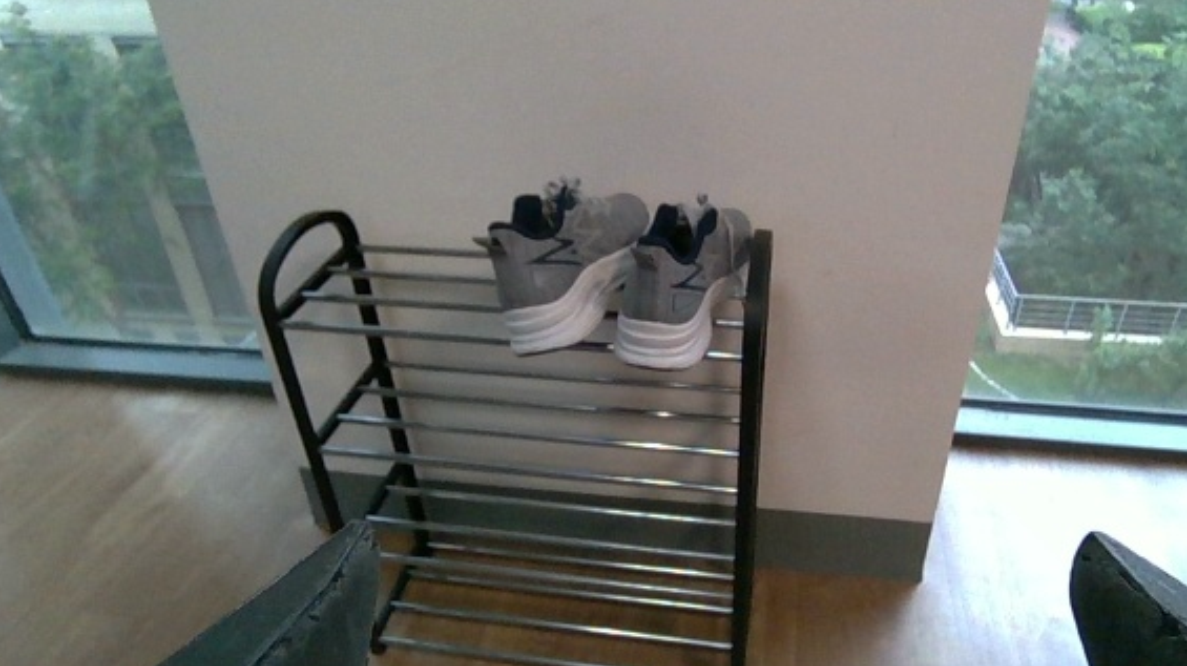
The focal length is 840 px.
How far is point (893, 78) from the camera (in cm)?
70.8
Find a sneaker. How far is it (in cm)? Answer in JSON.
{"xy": [692, 251], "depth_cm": 70.4}
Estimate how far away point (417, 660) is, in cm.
106.4
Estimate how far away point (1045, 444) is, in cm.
130.3
